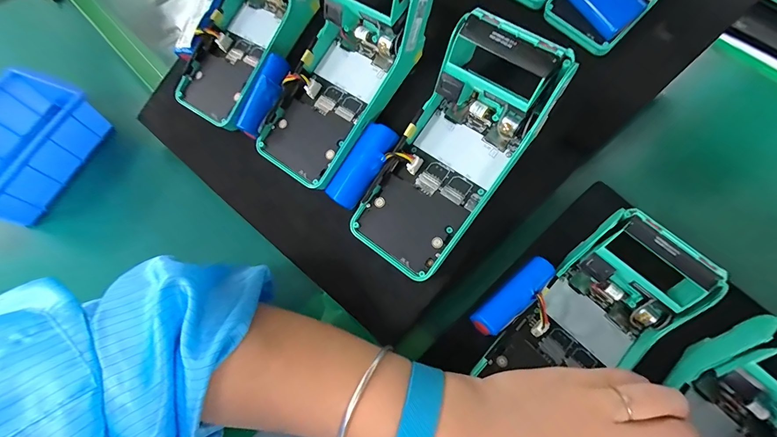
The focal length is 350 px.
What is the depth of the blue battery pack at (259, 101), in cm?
28.4
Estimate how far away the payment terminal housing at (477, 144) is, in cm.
25.2
